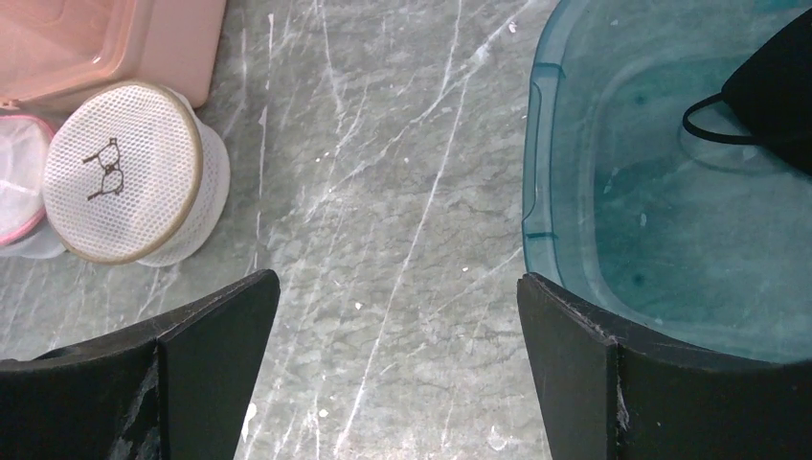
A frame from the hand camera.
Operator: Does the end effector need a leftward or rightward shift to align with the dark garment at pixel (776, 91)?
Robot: right
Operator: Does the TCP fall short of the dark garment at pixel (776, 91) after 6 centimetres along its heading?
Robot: Yes
